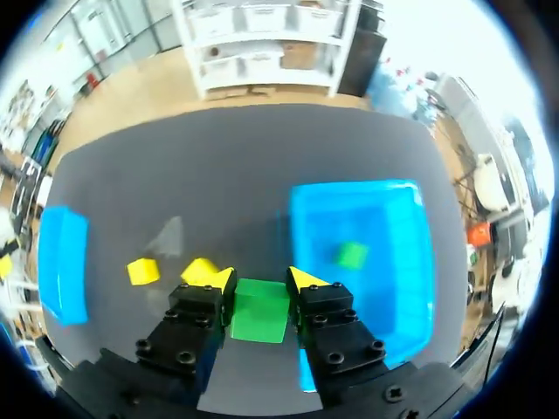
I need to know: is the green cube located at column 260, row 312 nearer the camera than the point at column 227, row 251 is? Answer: Yes
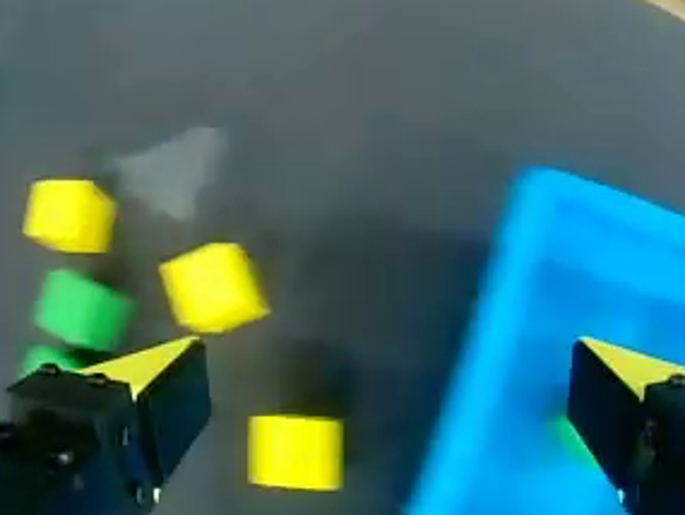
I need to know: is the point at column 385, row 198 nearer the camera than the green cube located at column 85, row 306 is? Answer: No
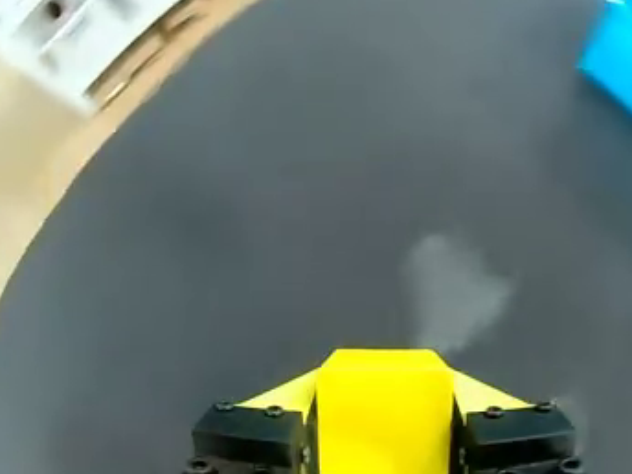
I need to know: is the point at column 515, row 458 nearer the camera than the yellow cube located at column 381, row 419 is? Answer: Yes
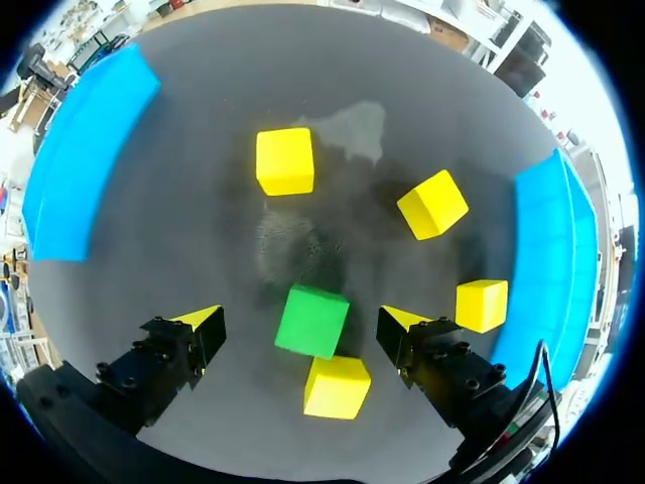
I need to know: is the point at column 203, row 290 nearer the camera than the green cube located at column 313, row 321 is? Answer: No
